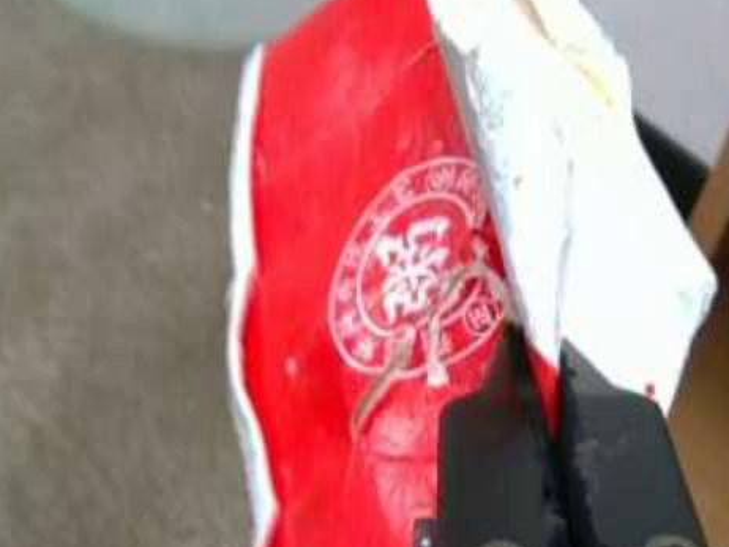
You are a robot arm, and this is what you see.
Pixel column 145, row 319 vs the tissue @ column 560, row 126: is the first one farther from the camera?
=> yes
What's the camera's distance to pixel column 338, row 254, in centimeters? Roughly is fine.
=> 18 centimeters
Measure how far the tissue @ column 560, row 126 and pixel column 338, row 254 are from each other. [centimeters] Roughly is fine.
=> 6 centimeters
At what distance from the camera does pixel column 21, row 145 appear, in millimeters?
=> 552 millimeters
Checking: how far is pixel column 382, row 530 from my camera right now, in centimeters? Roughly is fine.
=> 14 centimeters
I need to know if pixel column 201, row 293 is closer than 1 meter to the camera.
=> yes
